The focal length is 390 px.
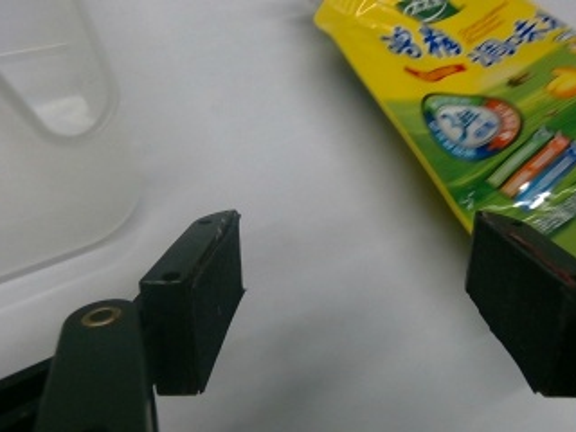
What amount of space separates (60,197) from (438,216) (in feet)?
0.47

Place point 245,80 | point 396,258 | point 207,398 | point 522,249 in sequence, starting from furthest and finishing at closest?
point 245,80
point 396,258
point 207,398
point 522,249

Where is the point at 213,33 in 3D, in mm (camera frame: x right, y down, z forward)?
(-37, -93, 202)

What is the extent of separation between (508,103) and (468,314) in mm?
89

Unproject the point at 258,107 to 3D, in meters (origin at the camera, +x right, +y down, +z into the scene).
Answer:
(-0.013, -0.049, 0.177)

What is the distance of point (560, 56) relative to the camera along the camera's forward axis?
0.532 feet

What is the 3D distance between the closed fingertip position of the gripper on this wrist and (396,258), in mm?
37

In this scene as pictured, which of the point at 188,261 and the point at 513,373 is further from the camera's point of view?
the point at 513,373

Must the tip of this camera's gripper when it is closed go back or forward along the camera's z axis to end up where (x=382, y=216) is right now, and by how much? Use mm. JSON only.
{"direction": "forward", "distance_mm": 38}

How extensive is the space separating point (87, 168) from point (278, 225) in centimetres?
7.6

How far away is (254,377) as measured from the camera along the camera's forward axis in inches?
4.71

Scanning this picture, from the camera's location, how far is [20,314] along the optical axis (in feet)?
0.42

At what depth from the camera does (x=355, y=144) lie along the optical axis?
16.9cm

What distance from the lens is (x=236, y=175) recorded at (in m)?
0.16

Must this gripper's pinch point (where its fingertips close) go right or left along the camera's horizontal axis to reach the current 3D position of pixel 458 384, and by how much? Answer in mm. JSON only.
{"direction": "right", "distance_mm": 35}

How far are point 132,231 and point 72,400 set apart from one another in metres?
0.10

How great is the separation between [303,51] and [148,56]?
0.07 m

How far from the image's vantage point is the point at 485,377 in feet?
0.40

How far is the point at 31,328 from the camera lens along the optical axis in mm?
125

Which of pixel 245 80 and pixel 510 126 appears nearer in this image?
pixel 510 126

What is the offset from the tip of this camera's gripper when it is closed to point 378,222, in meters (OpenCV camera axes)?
(0.017, -0.005, 0.037)

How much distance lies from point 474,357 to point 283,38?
172 millimetres

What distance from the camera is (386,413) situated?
11.5cm

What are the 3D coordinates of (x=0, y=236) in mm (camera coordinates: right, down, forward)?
(-94, 7, 136)

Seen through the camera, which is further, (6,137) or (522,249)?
(6,137)

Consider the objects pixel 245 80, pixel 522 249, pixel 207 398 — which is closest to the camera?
pixel 522 249

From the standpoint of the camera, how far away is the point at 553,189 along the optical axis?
5.04 inches
